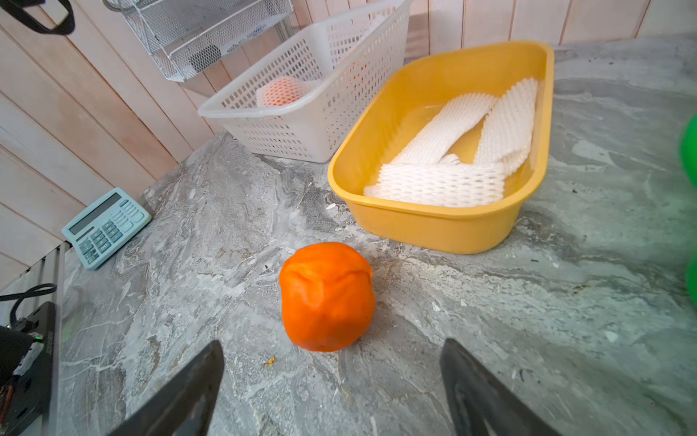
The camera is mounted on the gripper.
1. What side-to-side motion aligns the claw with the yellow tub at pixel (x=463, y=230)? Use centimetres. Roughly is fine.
9 cm to the right
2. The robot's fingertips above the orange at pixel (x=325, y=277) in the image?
no
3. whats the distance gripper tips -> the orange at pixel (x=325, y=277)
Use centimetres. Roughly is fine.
6 cm
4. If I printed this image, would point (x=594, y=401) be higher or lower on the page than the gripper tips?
lower
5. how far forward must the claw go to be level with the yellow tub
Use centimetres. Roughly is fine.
9 cm
